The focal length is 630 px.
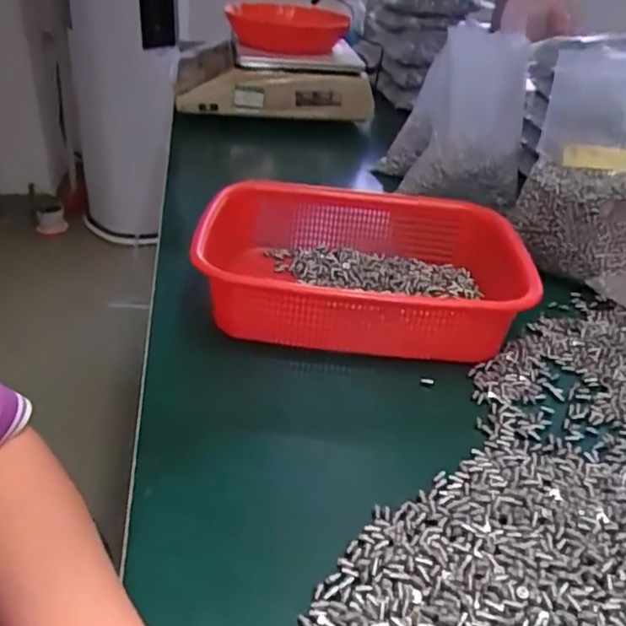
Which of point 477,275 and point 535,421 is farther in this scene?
point 477,275

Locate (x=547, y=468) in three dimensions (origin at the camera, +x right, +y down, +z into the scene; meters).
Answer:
(0.161, 0.107, 0.430)

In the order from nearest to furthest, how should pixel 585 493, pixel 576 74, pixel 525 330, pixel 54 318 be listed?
pixel 585 493 < pixel 525 330 < pixel 576 74 < pixel 54 318

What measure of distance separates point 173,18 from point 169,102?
9.78 inches

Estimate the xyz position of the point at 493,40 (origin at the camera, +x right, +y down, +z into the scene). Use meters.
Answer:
(0.218, -0.328, 0.757)

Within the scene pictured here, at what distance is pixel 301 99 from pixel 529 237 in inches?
17.69

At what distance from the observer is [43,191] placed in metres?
2.12

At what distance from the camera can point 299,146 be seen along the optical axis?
1036mm

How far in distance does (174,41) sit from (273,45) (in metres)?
0.87

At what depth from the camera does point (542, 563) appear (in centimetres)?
35.7

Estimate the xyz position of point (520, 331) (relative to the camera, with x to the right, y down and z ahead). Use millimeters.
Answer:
(187, 17, 567)

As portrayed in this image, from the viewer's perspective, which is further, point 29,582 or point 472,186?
point 472,186

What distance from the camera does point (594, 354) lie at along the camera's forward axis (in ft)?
1.77

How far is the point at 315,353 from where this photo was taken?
0.52 metres

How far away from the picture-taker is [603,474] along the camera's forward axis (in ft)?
1.40

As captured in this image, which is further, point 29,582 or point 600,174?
point 600,174

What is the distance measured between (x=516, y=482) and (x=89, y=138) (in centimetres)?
200.0

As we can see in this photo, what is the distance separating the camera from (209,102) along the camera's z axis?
96.9 cm

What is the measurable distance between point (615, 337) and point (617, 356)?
2.9 centimetres

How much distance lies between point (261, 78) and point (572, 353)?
642mm

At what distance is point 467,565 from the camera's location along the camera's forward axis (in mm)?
353

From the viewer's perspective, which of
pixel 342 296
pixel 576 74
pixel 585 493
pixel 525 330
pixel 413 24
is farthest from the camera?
pixel 413 24

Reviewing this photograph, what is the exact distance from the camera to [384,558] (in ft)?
1.16
